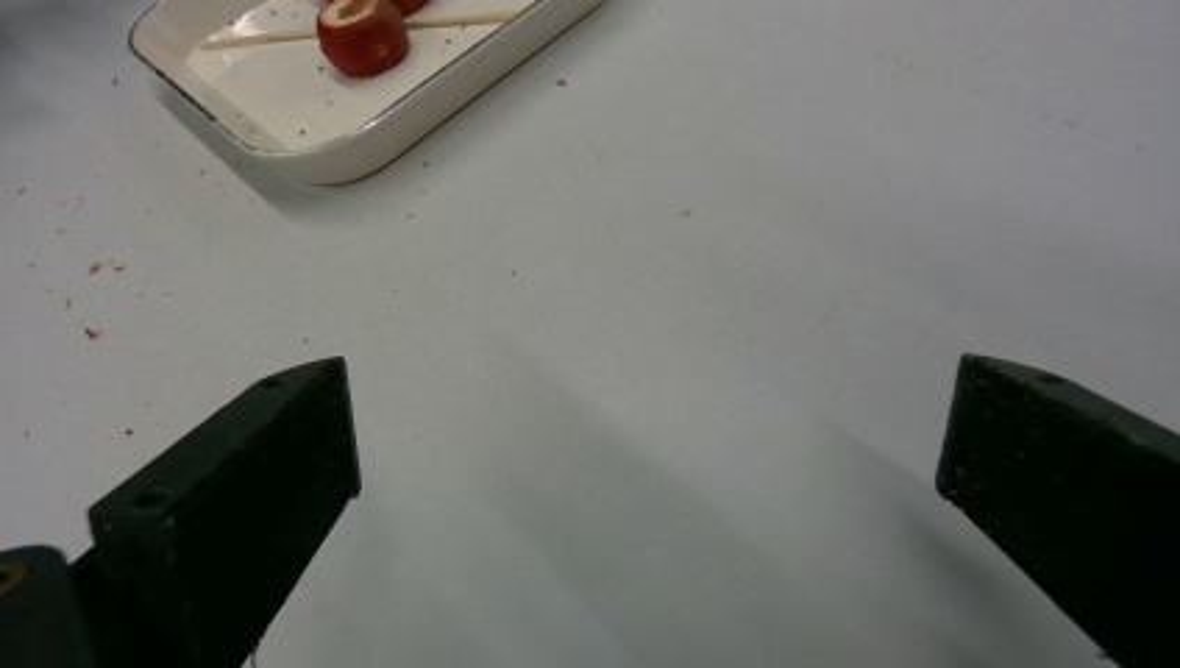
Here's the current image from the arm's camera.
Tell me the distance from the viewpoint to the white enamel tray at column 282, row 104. Approx. 0.209 m
